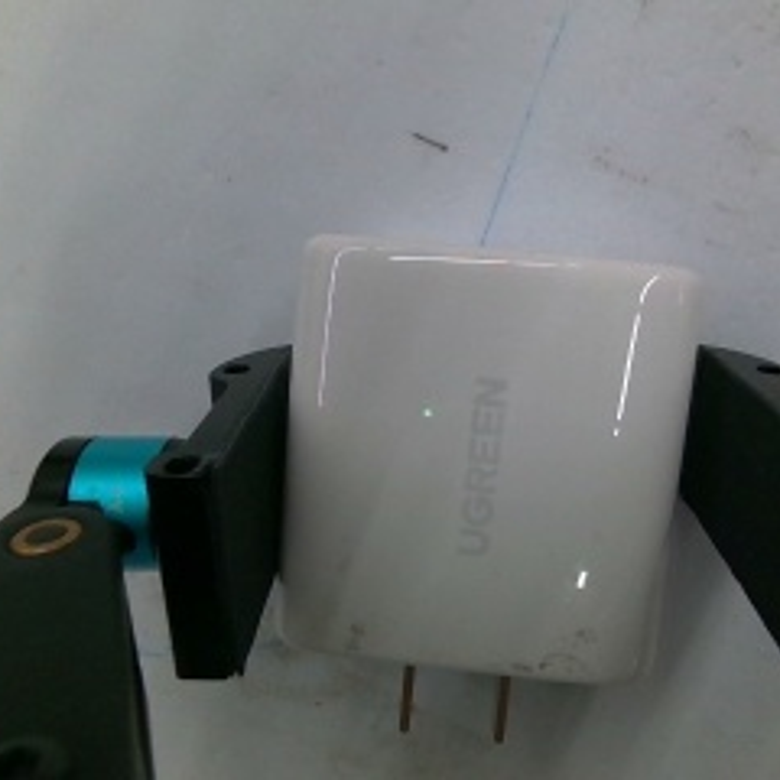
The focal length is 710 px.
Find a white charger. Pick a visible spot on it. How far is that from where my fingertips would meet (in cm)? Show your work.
Where the fingertips would meet: at (492, 437), depth ≈ 11.4 cm
White charger: at (495, 365), depth ≈ 7.8 cm
Forward = object depth − fingertip depth = 7.8 − 11.4 = -3.6 cm
Right of the fingertips ≈ -0.3 cm
Down from the fingertips ≈ -1.0 cm
Total distance = √(forward² + right² + down²) = √((-3.6)² + (-0.3)² + (-1.0)²) = 3.7 cm
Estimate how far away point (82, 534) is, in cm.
6.5
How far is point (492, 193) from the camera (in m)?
0.102
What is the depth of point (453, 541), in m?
0.080
